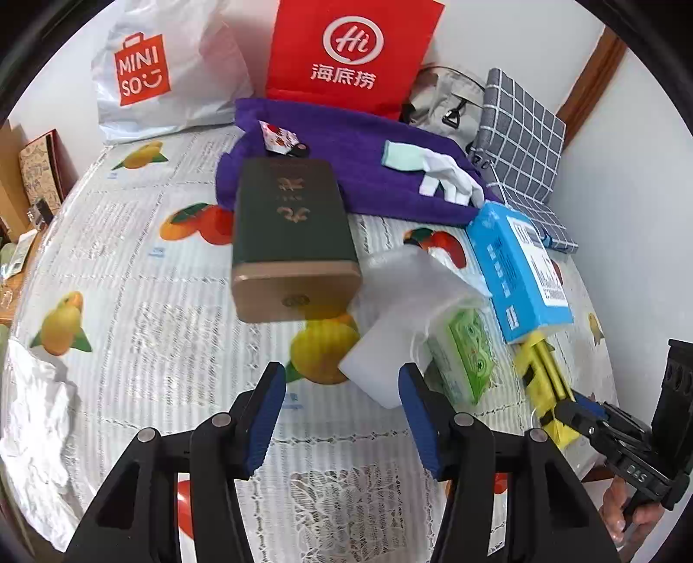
What's the camera's distance to the checked grey cushion @ (519,125) in m? Use a full sentence. In camera coordinates, the checked grey cushion @ (519,125) has a depth of 0.318 metres.
Estimate the distance from the camera to the small printed pouch @ (282,136). I need it in m. Use a full sentence. The distance from the camera to the small printed pouch @ (282,136) is 0.288 metres.
Compute the depth difference, the purple towel @ (346,147) minus the blue box @ (516,267). I need it in m. Use a full sentence. The depth gap between the blue box @ (516,267) and the farther purple towel @ (346,147) is 0.102 metres.
depth from camera for the fruit-print tablecloth @ (130,303)
I need it in m. Use a full sentence. The scene depth at the fruit-print tablecloth @ (130,303) is 0.168 metres.
At what distance from the camera does the green tissue pack @ (463,359) appear in m? Use a full sentence. The green tissue pack @ (463,359) sits 0.169 metres from the camera.
How far is the dark green tin @ (290,234) from me, looking through this camera in m? Use a full sentence. The camera is separated from the dark green tin @ (290,234) by 0.158 metres.
Find the distance between pixel (489,418) and the camera. I need it in m. Use a full sentence. Relative to the camera, pixel (489,418) sits at a depth of 0.199 metres.
From the camera's point of view, how much farther is pixel (481,195) than pixel (490,231) in m? Use a full sentence. How much farther pixel (481,195) is than pixel (490,231) from the camera: 0.043 metres.
